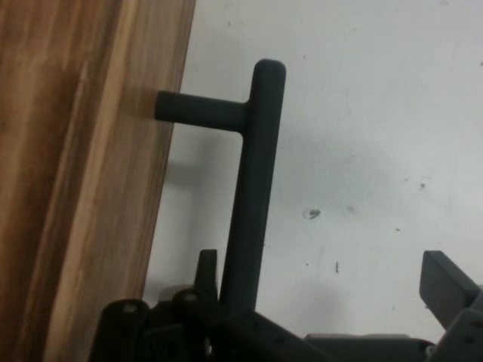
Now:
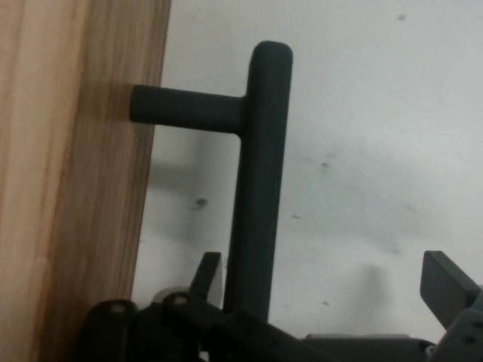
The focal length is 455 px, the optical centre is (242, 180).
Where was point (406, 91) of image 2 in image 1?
out of view
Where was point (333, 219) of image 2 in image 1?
[433, 237]
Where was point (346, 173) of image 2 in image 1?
[444, 197]
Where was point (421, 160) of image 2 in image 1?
out of view
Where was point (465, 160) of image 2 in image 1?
out of view
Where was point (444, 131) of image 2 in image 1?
out of view
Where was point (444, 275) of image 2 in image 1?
on the gripper
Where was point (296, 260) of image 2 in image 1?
[401, 271]
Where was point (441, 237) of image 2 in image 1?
out of view
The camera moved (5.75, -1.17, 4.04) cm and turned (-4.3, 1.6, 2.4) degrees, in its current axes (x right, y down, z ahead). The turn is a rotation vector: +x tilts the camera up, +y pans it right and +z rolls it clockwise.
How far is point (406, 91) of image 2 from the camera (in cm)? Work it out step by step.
Same point in image 1: out of view, so can't triangulate
Depth ≈ 23.6 cm
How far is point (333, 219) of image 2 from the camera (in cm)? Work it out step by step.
Same point in image 1: (433, 237)
Lens distortion: small
With the camera's turn undone = (433, 237) rotated by (4.3, -1.6, -2.4) degrees = (419, 195)
Disparity in x = 419 - 333 = 86 px
Pixels from centre = 419 - 242 = 177 px
Depth = (focal length · move right - pixels from centre · move ahead) / disparity = (455 · 5.75 - 177 · 4.04) / 86 = (2616.25 - 715.08) / 86 = 1901.17 / 86 = 22.1 cm
